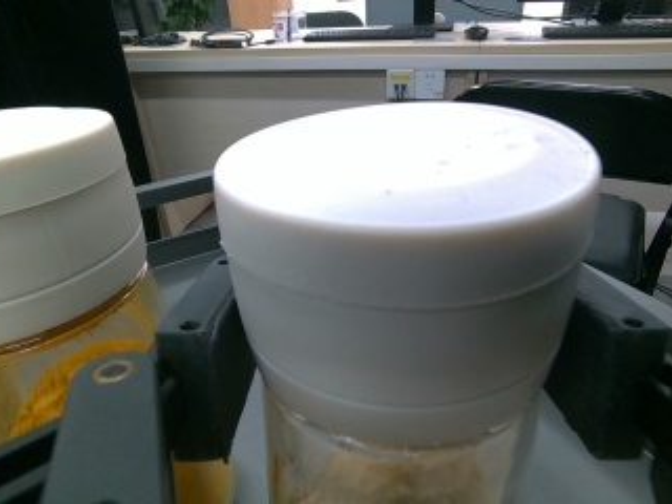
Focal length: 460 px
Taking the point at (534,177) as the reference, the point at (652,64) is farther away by 45.3 inches.
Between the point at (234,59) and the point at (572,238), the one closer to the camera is the point at (572,238).
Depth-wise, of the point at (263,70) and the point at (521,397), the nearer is the point at (521,397).
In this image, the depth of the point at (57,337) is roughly 4.4 inches.
